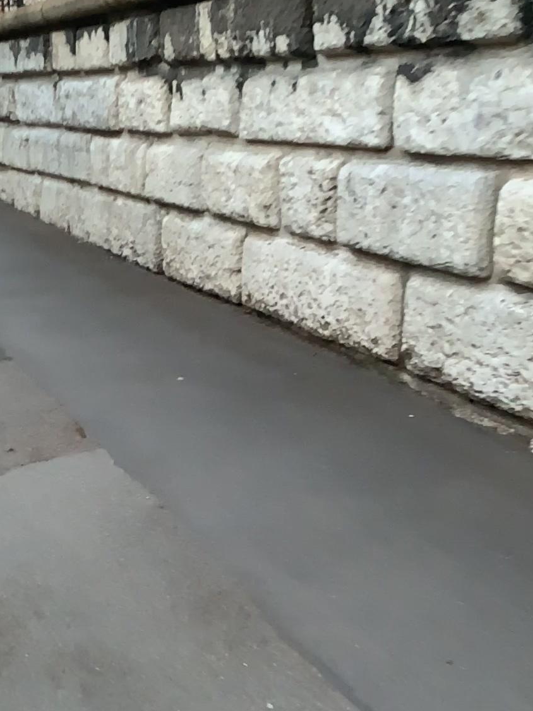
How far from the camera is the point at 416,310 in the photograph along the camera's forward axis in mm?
4255

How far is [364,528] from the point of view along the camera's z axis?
3.16 m

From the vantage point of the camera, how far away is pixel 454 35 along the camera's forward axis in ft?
12.8

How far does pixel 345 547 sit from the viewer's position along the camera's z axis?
305 cm

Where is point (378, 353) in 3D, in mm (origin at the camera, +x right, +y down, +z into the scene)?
(492, -12, 4518)

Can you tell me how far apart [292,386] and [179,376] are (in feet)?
1.73

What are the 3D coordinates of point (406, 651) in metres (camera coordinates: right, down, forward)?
(0.34, 0.71, 2.54)

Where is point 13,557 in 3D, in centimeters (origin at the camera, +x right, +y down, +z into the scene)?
(-74, 59, 301)

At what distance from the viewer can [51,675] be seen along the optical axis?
8.06ft

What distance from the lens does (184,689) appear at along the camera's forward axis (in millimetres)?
2410

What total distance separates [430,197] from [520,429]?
98 cm

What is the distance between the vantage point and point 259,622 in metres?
2.67

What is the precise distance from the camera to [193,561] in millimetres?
2979

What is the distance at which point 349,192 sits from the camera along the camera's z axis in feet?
15.0
